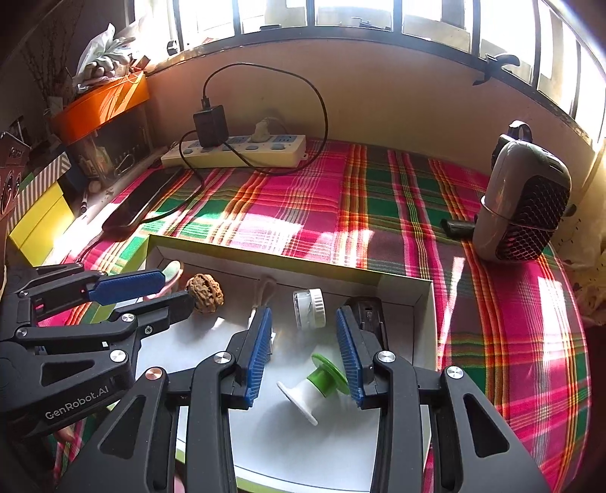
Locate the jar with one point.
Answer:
[309, 308]

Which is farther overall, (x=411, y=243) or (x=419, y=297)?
(x=411, y=243)

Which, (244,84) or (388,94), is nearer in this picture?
(388,94)

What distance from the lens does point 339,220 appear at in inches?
9.41

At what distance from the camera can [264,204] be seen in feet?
0.863

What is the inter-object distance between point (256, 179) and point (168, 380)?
11.05 inches

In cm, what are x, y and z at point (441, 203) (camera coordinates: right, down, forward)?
(18.5, -6.7, 26.3)

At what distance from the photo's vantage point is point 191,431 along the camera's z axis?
0.043 m

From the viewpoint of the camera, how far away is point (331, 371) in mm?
113

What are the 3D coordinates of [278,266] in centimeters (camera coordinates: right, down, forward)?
(-1.7, 0.8, 16.9)

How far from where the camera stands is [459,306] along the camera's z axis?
0.165 meters

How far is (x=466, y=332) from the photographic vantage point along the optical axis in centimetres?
14.9

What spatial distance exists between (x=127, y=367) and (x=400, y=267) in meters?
0.208

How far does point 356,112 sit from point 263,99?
17.2 centimetres

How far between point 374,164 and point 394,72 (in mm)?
169

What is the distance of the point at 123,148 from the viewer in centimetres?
36.3

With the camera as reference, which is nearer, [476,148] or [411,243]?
[411,243]

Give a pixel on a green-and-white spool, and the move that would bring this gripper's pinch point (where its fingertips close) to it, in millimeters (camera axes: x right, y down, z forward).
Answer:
(316, 381), offset (7, 33, -15)

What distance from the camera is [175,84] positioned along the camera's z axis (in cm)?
34.8

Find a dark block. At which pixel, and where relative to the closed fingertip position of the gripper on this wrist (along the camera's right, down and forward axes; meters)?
(369, 316), offset (0.043, 0.004, 0.014)
